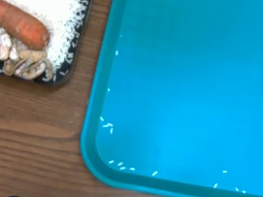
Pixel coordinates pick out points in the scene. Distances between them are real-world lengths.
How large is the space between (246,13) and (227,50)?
0.183ft

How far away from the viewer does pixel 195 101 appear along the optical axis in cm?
35.6

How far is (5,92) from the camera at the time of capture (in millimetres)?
361

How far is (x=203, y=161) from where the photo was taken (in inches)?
13.54

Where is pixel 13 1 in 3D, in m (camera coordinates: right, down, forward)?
(-0.130, -0.108, 0.377)

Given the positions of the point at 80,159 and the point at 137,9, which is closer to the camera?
the point at 80,159

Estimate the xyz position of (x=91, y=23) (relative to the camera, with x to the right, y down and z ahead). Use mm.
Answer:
(-44, -86, 375)

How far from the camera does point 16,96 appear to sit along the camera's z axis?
1.181 feet

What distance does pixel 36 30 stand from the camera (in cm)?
33.9

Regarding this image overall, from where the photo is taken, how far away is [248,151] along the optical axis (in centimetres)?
34.5

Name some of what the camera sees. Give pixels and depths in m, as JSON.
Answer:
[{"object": "rectangular teal plastic tray", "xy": [257, 73], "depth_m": 0.361}]

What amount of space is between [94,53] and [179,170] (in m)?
0.16

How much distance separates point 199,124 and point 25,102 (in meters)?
0.19

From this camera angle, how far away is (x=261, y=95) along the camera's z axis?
35.6 cm

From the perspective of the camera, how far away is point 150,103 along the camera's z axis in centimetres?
35.6

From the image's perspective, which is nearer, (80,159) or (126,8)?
(80,159)

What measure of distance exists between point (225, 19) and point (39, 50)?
0.22 m
